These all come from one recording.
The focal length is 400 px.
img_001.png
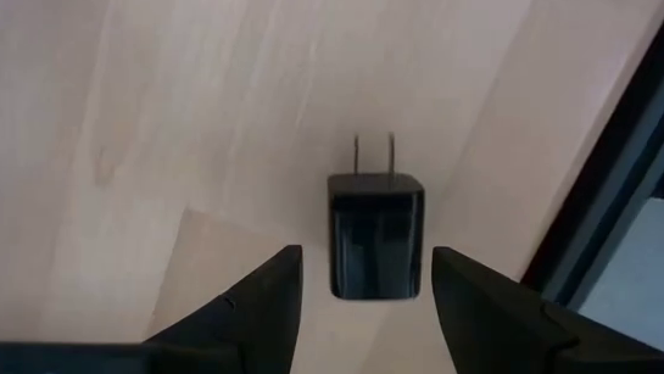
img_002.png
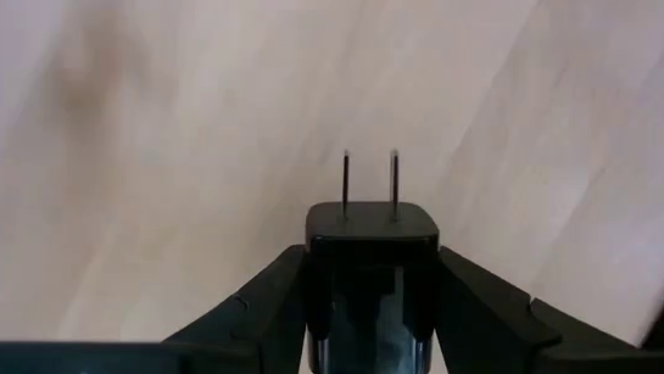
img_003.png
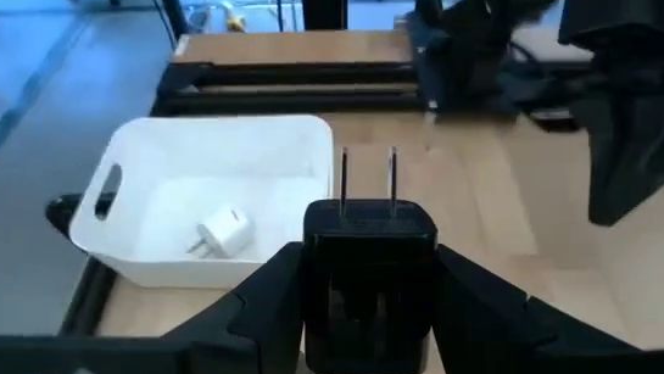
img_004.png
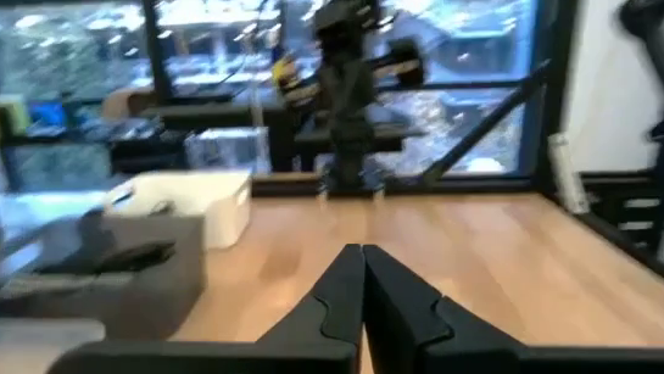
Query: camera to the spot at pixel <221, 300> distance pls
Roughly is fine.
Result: 44 cm.
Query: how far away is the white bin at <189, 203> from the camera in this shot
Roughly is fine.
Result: 66 cm.
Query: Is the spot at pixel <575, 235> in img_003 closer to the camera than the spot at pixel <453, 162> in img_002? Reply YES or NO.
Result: NO.
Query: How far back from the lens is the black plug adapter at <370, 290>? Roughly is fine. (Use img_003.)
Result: 9 cm.
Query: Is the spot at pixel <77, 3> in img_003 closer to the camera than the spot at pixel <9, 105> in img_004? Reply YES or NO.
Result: NO.
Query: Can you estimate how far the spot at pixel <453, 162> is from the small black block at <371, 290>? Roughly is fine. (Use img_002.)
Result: 7 cm.
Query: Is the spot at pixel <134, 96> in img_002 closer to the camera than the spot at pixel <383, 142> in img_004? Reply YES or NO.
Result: YES.
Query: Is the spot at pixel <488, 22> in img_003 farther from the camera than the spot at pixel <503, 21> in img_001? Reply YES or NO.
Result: YES.
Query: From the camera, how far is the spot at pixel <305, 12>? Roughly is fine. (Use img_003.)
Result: 72 cm.
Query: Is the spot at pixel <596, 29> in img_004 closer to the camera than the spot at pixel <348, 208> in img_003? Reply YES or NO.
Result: NO.
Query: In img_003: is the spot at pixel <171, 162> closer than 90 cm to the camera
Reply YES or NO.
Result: YES.
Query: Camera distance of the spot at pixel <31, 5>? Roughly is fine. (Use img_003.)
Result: 246 cm.
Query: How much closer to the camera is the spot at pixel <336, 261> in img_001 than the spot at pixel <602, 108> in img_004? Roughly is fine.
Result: 251 cm.
